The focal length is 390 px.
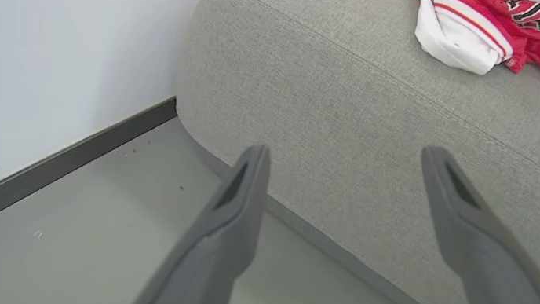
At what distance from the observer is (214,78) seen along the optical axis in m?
0.45

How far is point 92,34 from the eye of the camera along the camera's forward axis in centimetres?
49.8

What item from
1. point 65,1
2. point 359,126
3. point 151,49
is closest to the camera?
point 359,126

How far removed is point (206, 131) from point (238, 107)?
7.5cm

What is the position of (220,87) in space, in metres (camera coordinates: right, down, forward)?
(-0.054, -0.074, 0.453)

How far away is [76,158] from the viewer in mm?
611

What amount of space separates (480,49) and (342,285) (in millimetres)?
383

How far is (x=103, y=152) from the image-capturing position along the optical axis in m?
0.64

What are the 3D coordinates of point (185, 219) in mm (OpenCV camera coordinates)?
(-114, 92, 590)

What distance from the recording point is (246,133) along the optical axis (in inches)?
18.17

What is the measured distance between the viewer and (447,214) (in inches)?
3.32

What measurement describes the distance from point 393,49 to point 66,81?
399 mm

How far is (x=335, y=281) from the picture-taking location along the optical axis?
0.56 meters

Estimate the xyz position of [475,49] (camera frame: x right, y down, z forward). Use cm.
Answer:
(18.8, -9.3, 32.0)

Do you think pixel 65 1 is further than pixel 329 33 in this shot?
Yes

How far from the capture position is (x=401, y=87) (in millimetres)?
344

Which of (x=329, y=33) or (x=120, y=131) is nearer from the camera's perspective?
(x=329, y=33)

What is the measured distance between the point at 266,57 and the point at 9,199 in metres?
0.38

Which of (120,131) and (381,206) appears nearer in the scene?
(381,206)

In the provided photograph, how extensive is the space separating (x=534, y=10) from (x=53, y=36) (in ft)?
1.67

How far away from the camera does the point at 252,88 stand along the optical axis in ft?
1.40

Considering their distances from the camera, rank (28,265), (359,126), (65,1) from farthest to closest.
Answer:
1. (28,265)
2. (65,1)
3. (359,126)

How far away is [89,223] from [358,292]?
0.37 m
